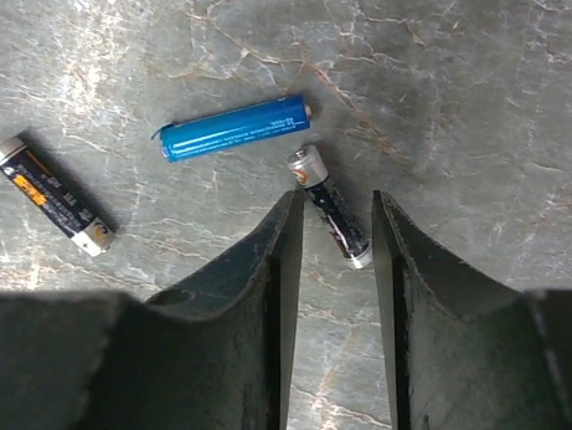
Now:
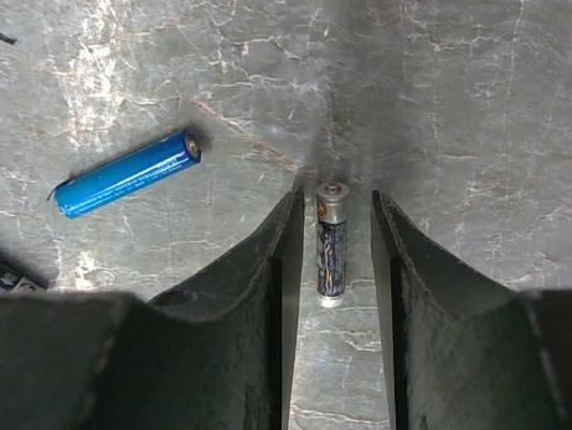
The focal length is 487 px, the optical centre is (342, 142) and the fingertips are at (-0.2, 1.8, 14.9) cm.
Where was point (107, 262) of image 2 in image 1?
[183, 216]
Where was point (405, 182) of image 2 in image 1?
[490, 183]
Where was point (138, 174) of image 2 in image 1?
[242, 130]
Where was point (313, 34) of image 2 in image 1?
[443, 24]
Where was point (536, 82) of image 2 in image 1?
out of view
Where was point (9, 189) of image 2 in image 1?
[109, 123]
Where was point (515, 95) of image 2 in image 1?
out of view
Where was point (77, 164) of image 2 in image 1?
[183, 110]
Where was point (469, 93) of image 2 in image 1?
[569, 108]
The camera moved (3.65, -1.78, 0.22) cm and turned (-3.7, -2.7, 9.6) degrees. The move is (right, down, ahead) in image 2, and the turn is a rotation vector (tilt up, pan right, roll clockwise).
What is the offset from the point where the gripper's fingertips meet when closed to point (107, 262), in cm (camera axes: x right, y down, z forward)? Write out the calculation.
Same point in image 1: (183, 216)
Lens distortion: small
Corrected for the turn = (183, 216) rotated by (3.7, 2.7, -9.6) degrees = (221, 206)
Disparity in x = 221 - 107 = 114 px
Pixels from centre = 221 - 342 = -121 px
Depth = (focal length * move right - pixels from centre * move ahead) / disparity = (487 * 3.65 - (-121) * 0.22) / 114 = (1777.55 - (-26.62)) / 114 = 1804.17 / 114 = 15.8 cm
Right of the camera ≈ -7.8 cm
Down from the camera ≈ 4.0 cm
Offset = (right, down, depth) - fingertips = (-7.8, 4.0, 15.8) - (-0.2, 1.8, 14.9) = (-7.6, 2.2, 0.9) cm
Between the fingers? no
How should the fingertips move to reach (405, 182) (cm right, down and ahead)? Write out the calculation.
Same point in image 1: (490, 183)
Lens distortion: small
Corrected for the turn = (490, 183) rotated by (3.7, 2.7, -9.6) degrees = (517, 124)
Disparity in x = 517 - 405 = 112 px
Pixels from centre = 517 - 342 = 175 px
Depth = (focal length * move right - pixels from centre * move ahead) / disparity = (487 * 3.65 - 175 * 0.22) / 112 = (1777.55 - 38.5) / 112 = 1739.05 / 112 = 15.5 cm
Right of the camera = (x - centre x) * depth / focal length = (405 - 342) * 15.5 / 487 = 2.0 cm
Down from the camera = (y - centre y) * depth / focal length = (182 - 142) * 15.5 / 487 = 1.3 cm
Offset = (right, down, depth) - fingertips = (2.0, 1.3, 15.5) - (-0.2, 1.8, 14.9) = (2.2, -0.5, 0.6) cm
Between the fingers? maybe
